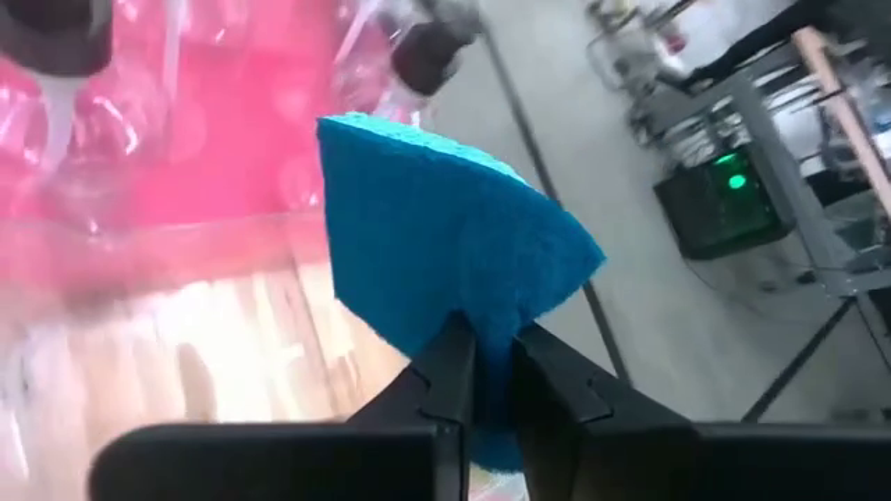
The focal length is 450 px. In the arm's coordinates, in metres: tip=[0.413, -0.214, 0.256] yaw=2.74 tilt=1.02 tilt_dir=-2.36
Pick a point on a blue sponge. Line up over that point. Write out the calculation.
Blue sponge: pixel (444, 244)
Spot straight below the gripper: (491, 330)
Gap right in the image ≈ -0.019 m
Gap up in the image ≈ 0.014 m
Image right, in the arm's axes = (cos(yaw), sin(yaw)) = (cos(2.74), sin(2.74)) = (-0.920, 0.391)
Image up, in the arm's axes = (-sin(yaw), cos(yaw)) = (-0.391, -0.920)
Move = gap right · image right + gap up · image up = -0.019 · (-0.920, 0.391) + 0.014 · (-0.391, -0.920) = (0.012, -0.020) m
Goal = tip + move = (0.413, -0.214) + (0.012, -0.020) = (0.425, -0.234) m
Distance to move = √(0.012² + (-0.020)²) = 0.023 m
Lined up before the move (within 0.02 m)? 0.023 ≥ 0.02, so no
